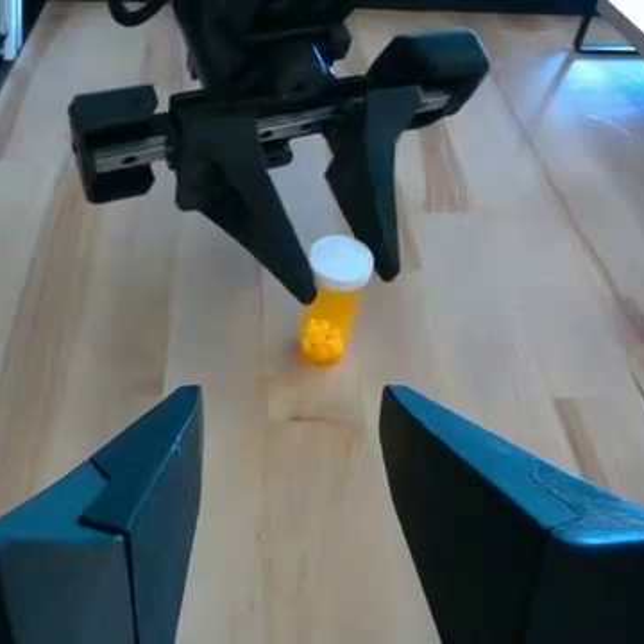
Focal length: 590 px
- Please check if the fingers are aligned to the orange medicine bottle located at column 338, row 253 within 1.1 centimeters.
- Nope
- How far ahead along the tool axis is the orange medicine bottle located at column 338, row 253 from the TCP? (Unit: cm)
- Looks like 13.4 centimeters.
